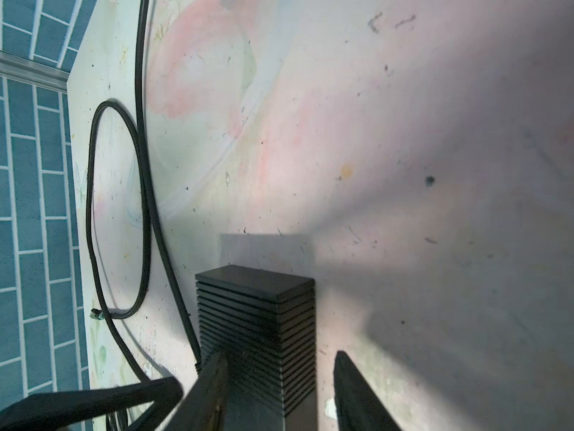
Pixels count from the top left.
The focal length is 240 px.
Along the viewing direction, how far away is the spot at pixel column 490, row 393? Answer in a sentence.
The distance between the lens and the spot at pixel column 490, row 393 is 7.9 centimeters.
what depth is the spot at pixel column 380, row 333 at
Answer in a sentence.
In this image, the depth of the spot at pixel column 380, row 333 is roughly 10.1 centimeters.
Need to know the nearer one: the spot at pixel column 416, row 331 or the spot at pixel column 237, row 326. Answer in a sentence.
Measured from the camera, the closer of the spot at pixel column 416, row 331 and the spot at pixel column 237, row 326 is the spot at pixel column 416, row 331.
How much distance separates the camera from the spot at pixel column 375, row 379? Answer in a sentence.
In camera coordinates, the spot at pixel column 375, row 379 has a depth of 10.2 centimeters.
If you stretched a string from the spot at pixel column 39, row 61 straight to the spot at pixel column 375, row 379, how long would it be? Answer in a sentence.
Measured in 3D, the distance from the spot at pixel column 39, row 61 to the spot at pixel column 375, row 379 is 74.9 centimeters.
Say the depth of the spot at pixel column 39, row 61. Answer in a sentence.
From the lens, the spot at pixel column 39, row 61 is about 47.9 centimeters away.
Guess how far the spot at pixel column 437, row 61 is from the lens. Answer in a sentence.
The camera sees the spot at pixel column 437, row 61 at a depth of 8.9 centimeters.
